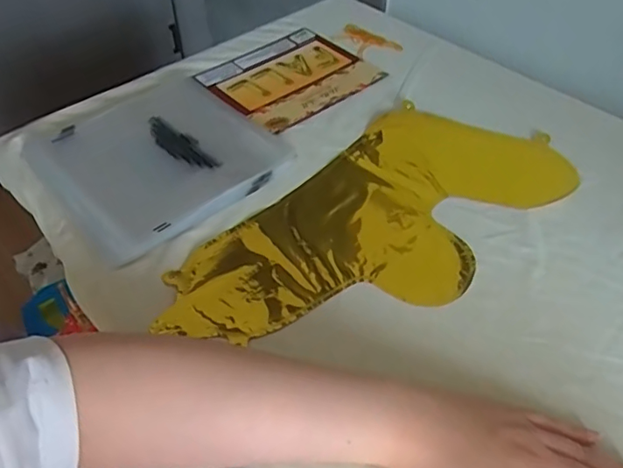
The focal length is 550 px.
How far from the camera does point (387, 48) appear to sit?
76.8cm

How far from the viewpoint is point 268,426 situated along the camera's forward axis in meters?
0.336

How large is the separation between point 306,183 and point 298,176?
15mm

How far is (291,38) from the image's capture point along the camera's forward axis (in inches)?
30.80

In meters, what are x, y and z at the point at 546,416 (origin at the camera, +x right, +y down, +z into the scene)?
(0.161, 0.125, 0.375)

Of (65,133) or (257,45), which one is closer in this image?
(65,133)

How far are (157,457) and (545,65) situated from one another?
1021mm

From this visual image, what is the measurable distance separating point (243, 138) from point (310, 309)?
0.236 metres

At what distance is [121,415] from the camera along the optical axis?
0.320 m

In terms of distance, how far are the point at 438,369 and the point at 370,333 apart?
5.8cm

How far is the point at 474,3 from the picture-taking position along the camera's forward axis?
102.6 centimetres

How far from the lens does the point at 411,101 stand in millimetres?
652

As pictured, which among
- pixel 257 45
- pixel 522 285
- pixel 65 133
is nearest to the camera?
pixel 522 285

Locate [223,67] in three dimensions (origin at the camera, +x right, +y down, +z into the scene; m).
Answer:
(-0.117, -0.221, 0.728)

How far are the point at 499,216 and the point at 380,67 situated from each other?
29.0 centimetres

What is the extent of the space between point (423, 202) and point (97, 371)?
343mm

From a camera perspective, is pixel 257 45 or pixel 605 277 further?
pixel 257 45

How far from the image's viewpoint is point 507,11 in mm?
1041

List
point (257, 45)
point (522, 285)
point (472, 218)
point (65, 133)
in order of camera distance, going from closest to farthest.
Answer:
point (522, 285), point (472, 218), point (65, 133), point (257, 45)

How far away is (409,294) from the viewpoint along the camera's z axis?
46.5 centimetres

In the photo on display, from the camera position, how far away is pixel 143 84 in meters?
0.687

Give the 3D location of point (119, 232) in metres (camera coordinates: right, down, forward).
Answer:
(-0.176, -0.001, 0.501)
